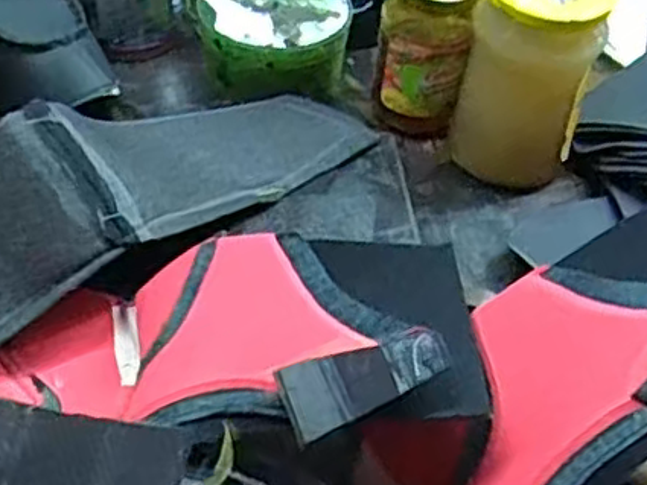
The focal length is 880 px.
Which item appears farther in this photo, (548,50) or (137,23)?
(137,23)

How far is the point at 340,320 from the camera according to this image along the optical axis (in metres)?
0.36

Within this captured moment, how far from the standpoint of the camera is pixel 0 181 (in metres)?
0.44

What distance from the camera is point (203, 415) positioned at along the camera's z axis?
14.05 inches

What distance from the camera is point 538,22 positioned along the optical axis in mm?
482

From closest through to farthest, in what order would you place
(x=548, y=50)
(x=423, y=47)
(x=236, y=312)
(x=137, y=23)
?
(x=236, y=312) < (x=548, y=50) < (x=423, y=47) < (x=137, y=23)

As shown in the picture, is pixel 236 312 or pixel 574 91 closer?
pixel 236 312

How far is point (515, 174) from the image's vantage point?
0.57 metres

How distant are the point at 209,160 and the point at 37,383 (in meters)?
0.15

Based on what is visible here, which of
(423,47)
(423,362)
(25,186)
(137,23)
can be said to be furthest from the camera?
(137,23)

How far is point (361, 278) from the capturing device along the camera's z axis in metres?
0.38

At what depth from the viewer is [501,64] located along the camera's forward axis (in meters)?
0.52

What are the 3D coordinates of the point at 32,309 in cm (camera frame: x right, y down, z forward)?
(-14.2, 3.3, 42.9)

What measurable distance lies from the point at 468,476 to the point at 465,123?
26.9 cm

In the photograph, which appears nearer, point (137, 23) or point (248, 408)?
point (248, 408)

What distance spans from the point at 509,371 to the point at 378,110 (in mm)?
288

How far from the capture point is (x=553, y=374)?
1.161 ft

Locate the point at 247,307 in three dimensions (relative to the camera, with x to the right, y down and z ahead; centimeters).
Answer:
(-3.2, 2.8, 37.2)

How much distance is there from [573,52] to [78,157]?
27.7 cm

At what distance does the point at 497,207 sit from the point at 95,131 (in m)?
0.25

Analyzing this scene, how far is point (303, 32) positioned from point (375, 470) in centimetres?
30.6

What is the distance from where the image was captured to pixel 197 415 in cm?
35.8

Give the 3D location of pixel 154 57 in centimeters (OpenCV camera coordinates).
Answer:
(-12.3, -13.6, 64.4)
